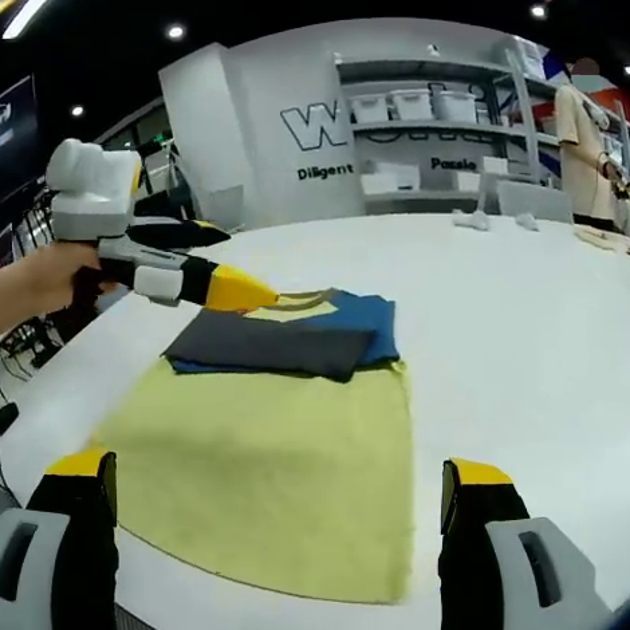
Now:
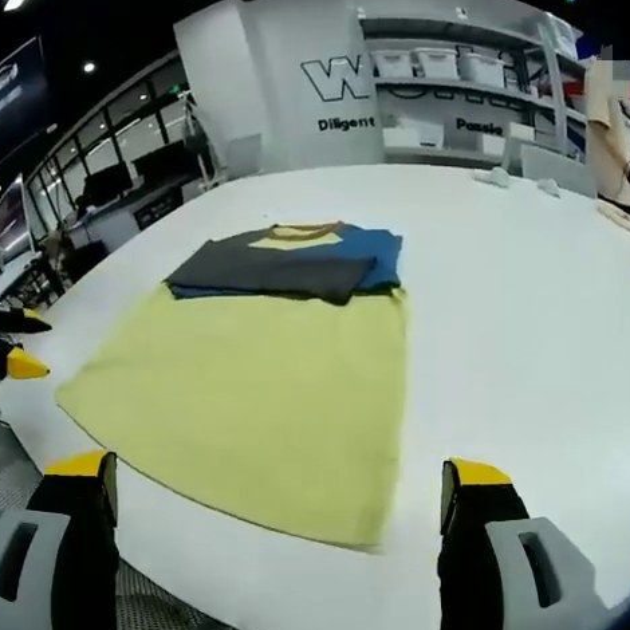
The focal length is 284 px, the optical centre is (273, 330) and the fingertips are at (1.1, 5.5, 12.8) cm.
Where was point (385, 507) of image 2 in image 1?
[399, 569]
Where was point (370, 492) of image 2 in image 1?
[384, 558]
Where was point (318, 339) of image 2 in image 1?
[326, 419]
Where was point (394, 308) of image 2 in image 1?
[396, 383]
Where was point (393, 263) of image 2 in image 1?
[390, 334]
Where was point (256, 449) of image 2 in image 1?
[273, 527]
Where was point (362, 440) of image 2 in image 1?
[374, 514]
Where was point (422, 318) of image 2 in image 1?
[422, 385]
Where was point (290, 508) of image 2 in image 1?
[305, 574]
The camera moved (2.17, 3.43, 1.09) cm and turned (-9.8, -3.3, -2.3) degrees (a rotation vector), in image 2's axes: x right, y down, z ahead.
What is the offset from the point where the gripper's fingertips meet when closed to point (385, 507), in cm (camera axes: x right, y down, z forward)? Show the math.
In image 1: (399, 569)
Lens distortion: too large to triangulate
Estimated depth ≈ 13.3 cm
Right of the camera ≈ 6.5 cm
Down from the camera ≈ 10.3 cm
Offset = (right, down, depth) - fingertips = (6.5, 10.3, 13.3) - (1.1, 5.5, 12.8) = (5.4, 4.8, 0.5) cm
Between the fingers? no
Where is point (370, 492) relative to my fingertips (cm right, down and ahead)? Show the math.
In image 1: (384, 558)
Lens distortion: too large to triangulate
Estimated depth ≈ 14.3 cm
Right of the camera ≈ 5.8 cm
Down from the camera ≈ 9.7 cm
Offset = (right, down, depth) - fingertips = (5.8, 9.7, 14.3) - (1.1, 5.5, 12.8) = (4.7, 4.2, 1.5) cm
Between the fingers? no
